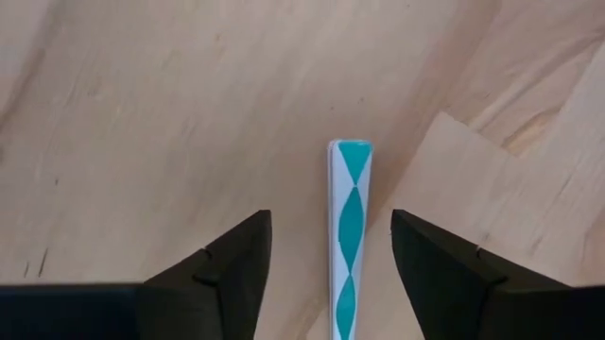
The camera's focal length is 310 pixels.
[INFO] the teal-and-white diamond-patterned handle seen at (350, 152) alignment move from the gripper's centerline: 0.006 metres to the right, then 0.025 metres up.
